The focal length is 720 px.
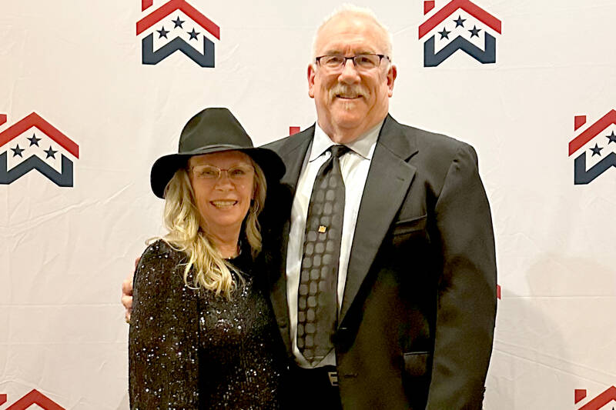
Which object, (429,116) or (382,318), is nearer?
(382,318)

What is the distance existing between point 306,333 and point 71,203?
2.83ft

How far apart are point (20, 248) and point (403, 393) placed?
1.15 meters

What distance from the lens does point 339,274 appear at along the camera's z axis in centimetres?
153

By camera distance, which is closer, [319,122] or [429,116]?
[319,122]

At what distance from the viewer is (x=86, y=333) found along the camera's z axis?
2.02 m

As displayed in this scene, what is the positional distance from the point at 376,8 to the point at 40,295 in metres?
1.24

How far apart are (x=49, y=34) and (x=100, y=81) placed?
190 millimetres

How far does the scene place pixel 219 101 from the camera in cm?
204

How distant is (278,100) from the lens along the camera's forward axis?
80.6 inches

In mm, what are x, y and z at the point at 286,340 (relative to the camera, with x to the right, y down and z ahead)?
(-45, 289, 1538)

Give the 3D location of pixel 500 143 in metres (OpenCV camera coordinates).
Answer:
(0.54, -0.17, 2.01)

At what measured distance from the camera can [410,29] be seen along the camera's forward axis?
203 centimetres

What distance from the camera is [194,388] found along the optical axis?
140 cm

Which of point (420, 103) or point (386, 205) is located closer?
point (386, 205)

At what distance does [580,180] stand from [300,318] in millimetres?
958

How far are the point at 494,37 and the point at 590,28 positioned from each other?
0.26 meters

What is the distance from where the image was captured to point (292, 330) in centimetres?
156

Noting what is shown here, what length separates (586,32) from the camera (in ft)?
6.59

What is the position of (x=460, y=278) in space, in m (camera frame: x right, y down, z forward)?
(0.31, 0.15, 1.46)

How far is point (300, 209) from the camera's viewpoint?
5.32 ft
